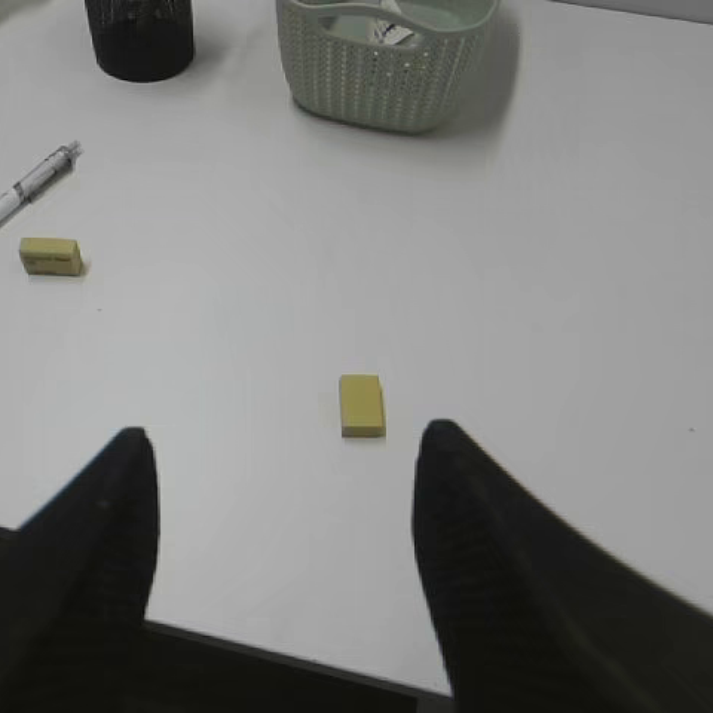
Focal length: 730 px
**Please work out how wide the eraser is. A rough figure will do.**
1 inch

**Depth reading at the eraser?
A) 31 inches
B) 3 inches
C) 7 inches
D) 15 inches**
D)

